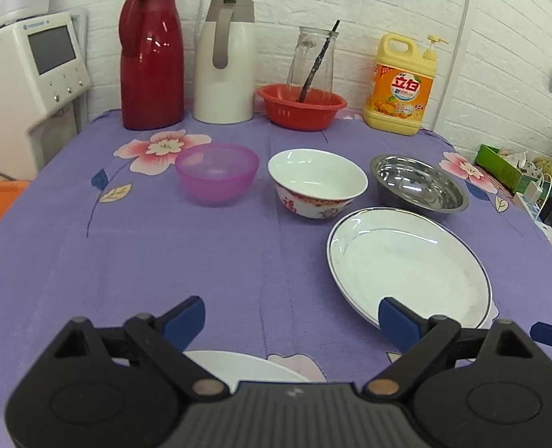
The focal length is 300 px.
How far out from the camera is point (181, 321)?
0.113 m

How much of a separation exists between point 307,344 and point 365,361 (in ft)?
0.160

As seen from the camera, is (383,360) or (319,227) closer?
(383,360)

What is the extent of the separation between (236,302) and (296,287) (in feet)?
0.184

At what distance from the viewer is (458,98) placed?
2.305ft

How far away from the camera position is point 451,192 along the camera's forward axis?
1.227 ft

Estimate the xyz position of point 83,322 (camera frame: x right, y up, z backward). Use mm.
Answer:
(-66, -33, -82)

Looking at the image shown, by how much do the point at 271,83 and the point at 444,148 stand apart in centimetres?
44.9

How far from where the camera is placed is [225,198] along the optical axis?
1.104 ft

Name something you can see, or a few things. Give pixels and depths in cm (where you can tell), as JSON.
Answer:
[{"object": "white thermos", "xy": [224, 60], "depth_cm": 45.7}, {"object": "small white plate", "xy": [244, 366], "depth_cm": 16.9}, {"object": "white red-patterned bowl", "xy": [317, 186], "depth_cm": 37.6}, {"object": "red thermos", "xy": [150, 56], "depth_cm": 45.6}, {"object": "white appliance", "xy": [20, 82]}, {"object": "large white blue-rimmed plate", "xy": [408, 260], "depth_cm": 29.5}]

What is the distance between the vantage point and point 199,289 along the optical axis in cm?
24.9

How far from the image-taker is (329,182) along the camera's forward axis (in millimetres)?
372

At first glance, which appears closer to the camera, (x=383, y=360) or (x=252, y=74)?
(x=383, y=360)

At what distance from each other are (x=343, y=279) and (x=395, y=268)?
7.6 cm

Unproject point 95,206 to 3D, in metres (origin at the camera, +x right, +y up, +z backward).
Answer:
(-0.224, 0.022, -0.320)

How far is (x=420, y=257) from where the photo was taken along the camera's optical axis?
0.298 m

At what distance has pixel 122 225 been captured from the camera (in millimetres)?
301

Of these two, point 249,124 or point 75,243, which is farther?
point 249,124
